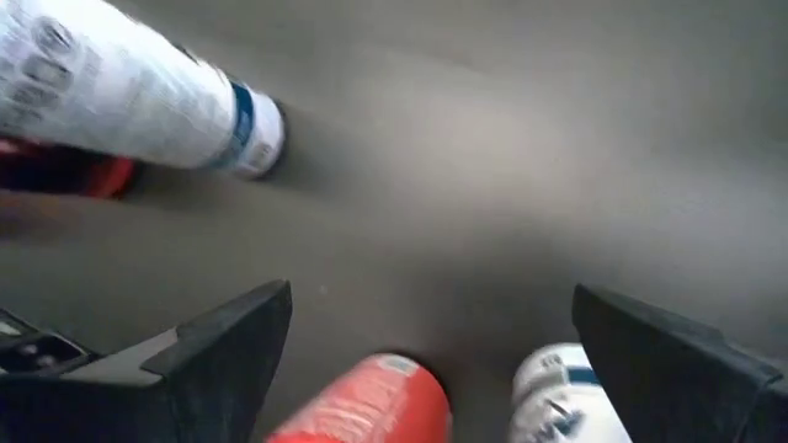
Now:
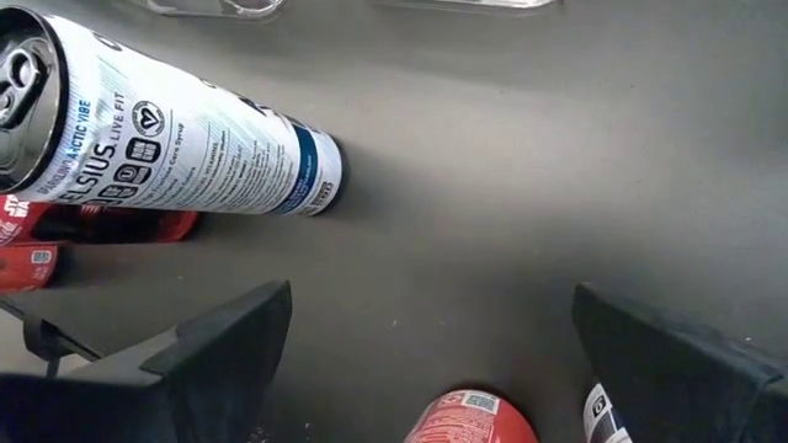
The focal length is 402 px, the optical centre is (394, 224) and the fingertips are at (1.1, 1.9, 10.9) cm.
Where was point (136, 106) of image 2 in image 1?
[38, 21]
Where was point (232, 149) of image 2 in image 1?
[154, 89]
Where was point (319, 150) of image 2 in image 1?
[256, 110]
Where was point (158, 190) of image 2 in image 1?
[68, 120]
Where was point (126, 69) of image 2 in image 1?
out of view
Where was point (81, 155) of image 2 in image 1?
out of view
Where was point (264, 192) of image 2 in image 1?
[193, 143]
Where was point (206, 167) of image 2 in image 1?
[124, 104]
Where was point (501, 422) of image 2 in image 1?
[414, 384]
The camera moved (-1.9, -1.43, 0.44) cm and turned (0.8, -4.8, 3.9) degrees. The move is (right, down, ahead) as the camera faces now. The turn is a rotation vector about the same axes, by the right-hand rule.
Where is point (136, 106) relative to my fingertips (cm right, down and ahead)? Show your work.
Match in image 1: (38, 21)
Lens distortion: small
With the camera's turn undone = (38, 21) rotated by (-0.8, 4.8, -3.9) degrees = (84, 63)
Shift in x = 84 - 136 = -52 px
Pixels from centre = 84 - 394 = -310 px
Depth = (focal length * move right - pixels from centre * move ahead) / shift = (402 * (-1.9) - (-310) * 0.44) / (-52) = (-763.8 - (-136.4)) / (-52) = -627.4 / (-52) = 12.1 cm
Right of the camera = (x - centre x) * depth / focal length = (136 - 394) * 12.1 / 402 = -7.8 cm
Down from the camera = (y - centre y) * depth / focal length = (106 - 224) * 12.1 / 402 = -3.6 cm
Offset = (right, down, depth) - fingertips = (-7.8, -3.6, 12.1) - (1.1, 1.9, 10.9) = (-8.9, -5.5, 1.2) cm
Between the fingers? no
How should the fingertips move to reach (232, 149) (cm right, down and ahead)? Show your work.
Match in image 1: (154, 89)
Lens distortion: small
With the camera's turn undone = (154, 89) rotated by (-0.8, 4.8, -3.9) degrees = (191, 116)
Shift in x = 191 - 232 = -41 px
Pixels from centre = 191 - 394 = -203 px
Depth = (focal length * move right - pixels from centre * move ahead) / shift = (402 * (-1.9) - (-203) * 0.44) / (-41) = (-763.8 - (-89.32)) / (-41) = -674.48 / (-41) = 16.5 cm
Right of the camera = (x - centre x) * depth / focal length = (232 - 394) * 16.5 / 402 = -6.6 cm
Down from the camera = (y - centre y) * depth / focal length = (149 - 224) * 16.5 / 402 = -3.1 cm
Offset = (right, down, depth) - fingertips = (-6.6, -3.1, 16.5) - (1.1, 1.9, 10.9) = (-7.7, -5.0, 5.6) cm
Between the fingers? no
